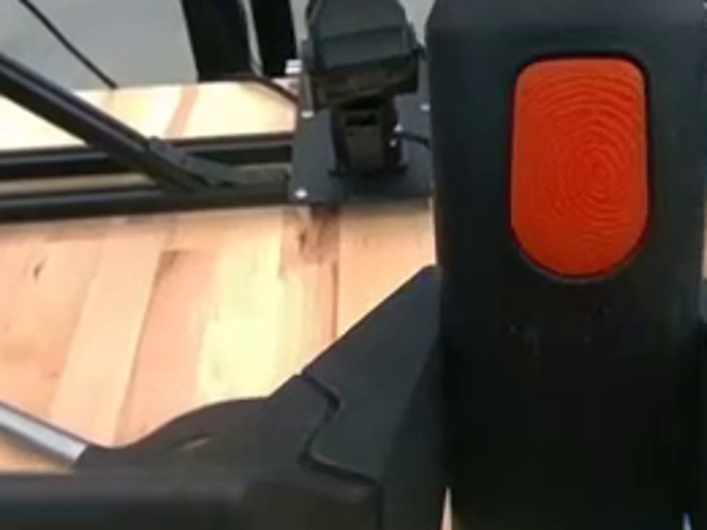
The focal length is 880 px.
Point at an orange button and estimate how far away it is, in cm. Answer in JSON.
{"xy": [580, 134], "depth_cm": 8.0}
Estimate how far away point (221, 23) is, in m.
1.170
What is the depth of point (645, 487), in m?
0.090
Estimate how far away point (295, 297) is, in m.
0.646
